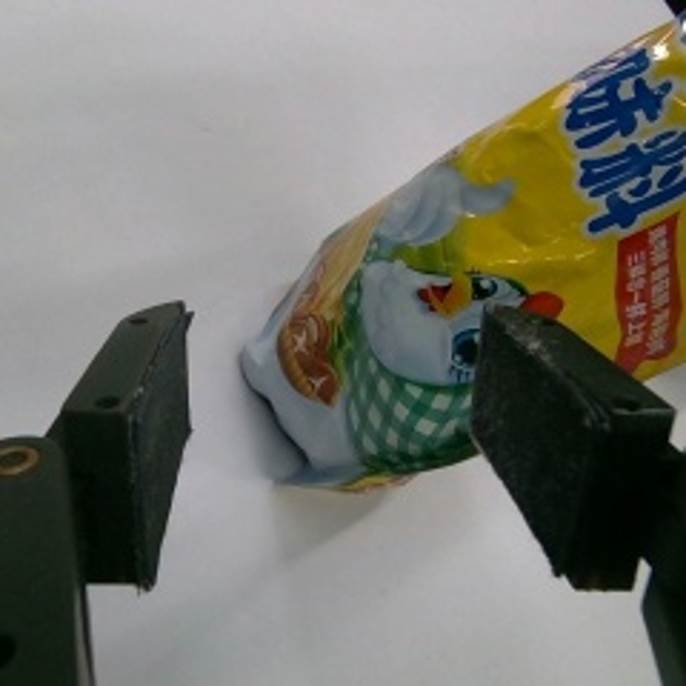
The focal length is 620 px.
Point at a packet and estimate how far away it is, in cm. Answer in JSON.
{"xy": [653, 210], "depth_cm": 12.6}
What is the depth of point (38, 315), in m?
0.18
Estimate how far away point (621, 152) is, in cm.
13.3
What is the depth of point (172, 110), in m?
0.24
